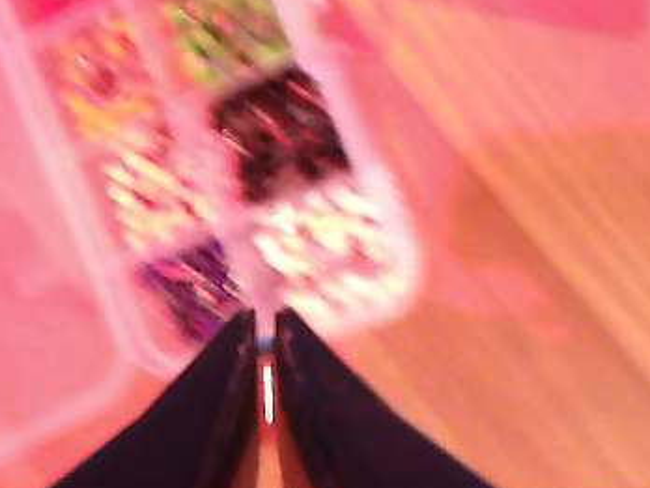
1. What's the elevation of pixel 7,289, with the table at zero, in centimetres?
approximately 0.0 cm
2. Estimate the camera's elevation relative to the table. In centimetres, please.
approximately 16.2 cm
